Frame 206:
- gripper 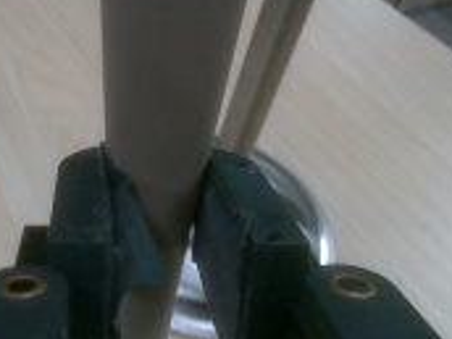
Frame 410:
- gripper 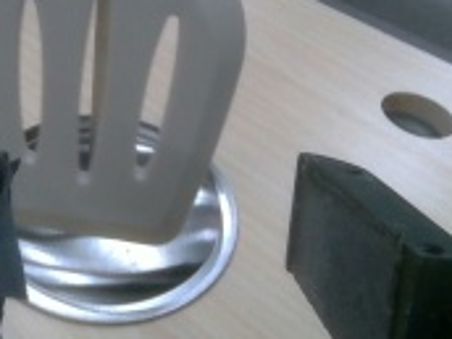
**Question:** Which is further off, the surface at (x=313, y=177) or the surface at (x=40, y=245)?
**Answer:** the surface at (x=40, y=245)

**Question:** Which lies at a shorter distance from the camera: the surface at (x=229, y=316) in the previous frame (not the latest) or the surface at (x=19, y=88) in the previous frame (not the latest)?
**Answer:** the surface at (x=229, y=316) in the previous frame (not the latest)

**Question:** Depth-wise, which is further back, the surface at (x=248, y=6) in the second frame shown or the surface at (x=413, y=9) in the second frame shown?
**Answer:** the surface at (x=413, y=9) in the second frame shown

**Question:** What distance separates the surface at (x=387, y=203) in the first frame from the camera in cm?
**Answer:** roughly 40 cm

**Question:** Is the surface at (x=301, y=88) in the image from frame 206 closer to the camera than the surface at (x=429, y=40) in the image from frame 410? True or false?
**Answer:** true

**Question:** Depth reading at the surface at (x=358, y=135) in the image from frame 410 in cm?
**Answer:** roughly 41 cm

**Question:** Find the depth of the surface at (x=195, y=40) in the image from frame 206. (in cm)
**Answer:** roughly 8 cm

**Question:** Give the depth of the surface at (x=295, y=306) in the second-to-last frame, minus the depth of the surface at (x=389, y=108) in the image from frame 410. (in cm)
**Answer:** -38 cm

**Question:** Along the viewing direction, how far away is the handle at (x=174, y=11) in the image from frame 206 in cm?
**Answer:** roughly 7 cm

